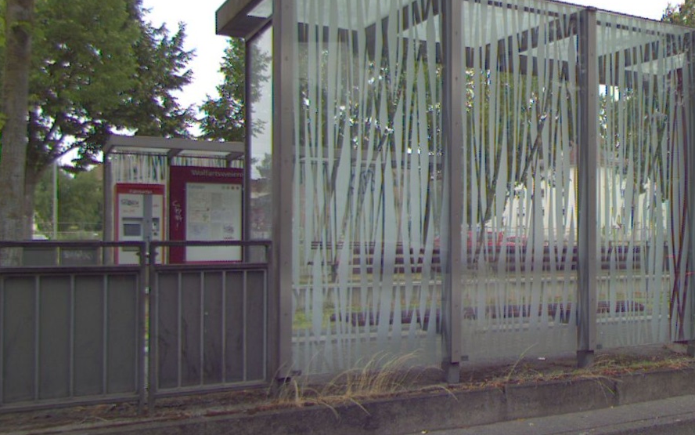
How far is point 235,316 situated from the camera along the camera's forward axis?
15.7ft

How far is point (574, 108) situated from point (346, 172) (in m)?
1.97

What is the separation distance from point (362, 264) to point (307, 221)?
58cm

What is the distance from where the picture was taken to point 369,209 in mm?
5096

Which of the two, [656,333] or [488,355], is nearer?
[488,355]

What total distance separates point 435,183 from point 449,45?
3.02 feet

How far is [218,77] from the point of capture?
92.5ft

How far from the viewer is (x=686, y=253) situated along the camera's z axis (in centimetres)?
625

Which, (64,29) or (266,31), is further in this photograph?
(64,29)

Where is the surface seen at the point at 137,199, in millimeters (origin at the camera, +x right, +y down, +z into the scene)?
(-4067, -338, 16211)

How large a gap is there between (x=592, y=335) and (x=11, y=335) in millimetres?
3987

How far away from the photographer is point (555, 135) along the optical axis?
566cm

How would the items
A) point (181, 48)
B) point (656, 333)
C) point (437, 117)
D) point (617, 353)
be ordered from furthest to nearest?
1. point (181, 48)
2. point (656, 333)
3. point (617, 353)
4. point (437, 117)

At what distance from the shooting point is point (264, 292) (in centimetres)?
484

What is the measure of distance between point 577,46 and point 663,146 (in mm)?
1262

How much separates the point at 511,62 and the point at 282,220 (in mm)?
3563

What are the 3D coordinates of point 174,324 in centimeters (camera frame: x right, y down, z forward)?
(-97, 59, 464)

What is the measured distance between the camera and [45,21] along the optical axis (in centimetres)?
1473

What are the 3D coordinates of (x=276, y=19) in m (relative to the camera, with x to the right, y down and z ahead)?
(-0.41, -1.17, 4.88)

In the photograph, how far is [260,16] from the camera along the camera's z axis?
5035 mm

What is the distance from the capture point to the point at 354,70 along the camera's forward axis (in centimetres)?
503

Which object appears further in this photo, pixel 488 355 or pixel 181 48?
pixel 181 48

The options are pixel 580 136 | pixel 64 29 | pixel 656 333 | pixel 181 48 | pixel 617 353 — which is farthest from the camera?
pixel 181 48
